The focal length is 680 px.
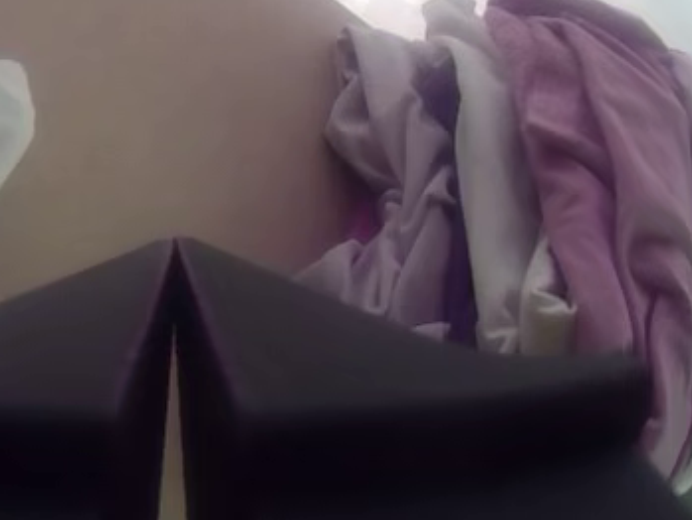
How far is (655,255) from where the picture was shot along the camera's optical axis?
0.871ft

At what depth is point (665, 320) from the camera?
0.829 feet

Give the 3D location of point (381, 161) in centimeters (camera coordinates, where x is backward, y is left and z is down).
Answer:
(-36.3, -1.9, -5.2)

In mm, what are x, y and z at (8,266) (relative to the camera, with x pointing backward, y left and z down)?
(-238, 126, 7)

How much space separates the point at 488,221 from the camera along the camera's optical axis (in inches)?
11.81

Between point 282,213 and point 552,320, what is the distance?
0.507ft

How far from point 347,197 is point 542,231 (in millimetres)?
128

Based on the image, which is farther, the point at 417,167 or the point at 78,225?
the point at 417,167

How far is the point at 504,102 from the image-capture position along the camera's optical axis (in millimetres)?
334

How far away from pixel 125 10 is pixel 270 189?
120 mm

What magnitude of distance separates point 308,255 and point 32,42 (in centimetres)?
17.1

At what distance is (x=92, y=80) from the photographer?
29.3cm

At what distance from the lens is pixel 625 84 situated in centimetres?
31.8

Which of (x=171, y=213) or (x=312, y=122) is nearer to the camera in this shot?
(x=171, y=213)

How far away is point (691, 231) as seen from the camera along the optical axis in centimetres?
28.6

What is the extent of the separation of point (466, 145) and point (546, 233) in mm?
69

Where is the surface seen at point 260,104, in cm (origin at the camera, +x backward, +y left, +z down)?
(-36.4, 4.6, -8.5)

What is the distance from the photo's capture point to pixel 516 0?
383mm

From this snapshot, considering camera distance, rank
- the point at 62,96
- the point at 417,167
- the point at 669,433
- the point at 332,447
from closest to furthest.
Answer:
1. the point at 332,447
2. the point at 669,433
3. the point at 62,96
4. the point at 417,167

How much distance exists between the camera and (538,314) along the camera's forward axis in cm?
25.1

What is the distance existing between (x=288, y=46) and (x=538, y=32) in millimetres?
151

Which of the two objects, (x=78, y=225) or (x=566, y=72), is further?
(x=566, y=72)

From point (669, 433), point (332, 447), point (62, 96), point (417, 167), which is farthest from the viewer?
point (417, 167)
